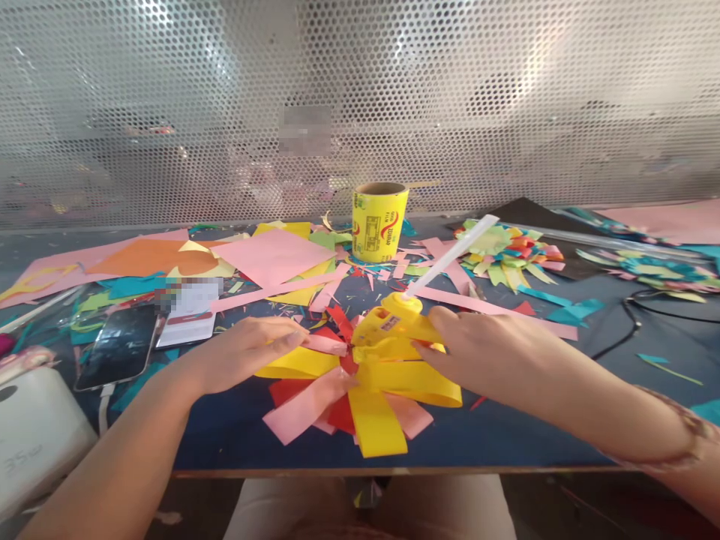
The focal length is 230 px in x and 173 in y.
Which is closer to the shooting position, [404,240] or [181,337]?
[181,337]

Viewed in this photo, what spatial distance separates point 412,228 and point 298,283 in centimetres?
34.1

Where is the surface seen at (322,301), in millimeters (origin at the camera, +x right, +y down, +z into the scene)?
(-59, 65, 361)

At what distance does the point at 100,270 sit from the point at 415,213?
0.741 meters

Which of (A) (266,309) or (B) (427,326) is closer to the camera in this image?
(B) (427,326)

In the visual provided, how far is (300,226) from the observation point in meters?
0.564

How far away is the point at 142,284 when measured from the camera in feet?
1.190

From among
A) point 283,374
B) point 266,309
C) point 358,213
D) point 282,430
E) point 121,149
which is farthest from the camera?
point 121,149

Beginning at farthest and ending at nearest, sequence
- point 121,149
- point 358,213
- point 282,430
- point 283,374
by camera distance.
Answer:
point 121,149
point 358,213
point 283,374
point 282,430

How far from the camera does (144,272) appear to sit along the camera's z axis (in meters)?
0.391

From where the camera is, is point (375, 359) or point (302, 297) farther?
point (302, 297)

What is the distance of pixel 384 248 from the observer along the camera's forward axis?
0.434 m

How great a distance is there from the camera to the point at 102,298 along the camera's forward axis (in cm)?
33.1

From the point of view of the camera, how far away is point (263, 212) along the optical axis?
0.625 metres

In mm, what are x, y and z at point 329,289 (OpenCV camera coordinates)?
(-52, 43, 389)

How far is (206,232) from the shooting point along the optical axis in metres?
0.551

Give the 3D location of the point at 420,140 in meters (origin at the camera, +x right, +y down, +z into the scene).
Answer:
(0.164, -0.487, 0.700)

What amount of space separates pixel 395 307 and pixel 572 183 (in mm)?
783

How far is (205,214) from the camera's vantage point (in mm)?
598

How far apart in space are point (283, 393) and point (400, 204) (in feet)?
1.173

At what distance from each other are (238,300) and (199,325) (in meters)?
0.071

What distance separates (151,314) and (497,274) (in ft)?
1.857

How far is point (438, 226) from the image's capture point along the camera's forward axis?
0.607m
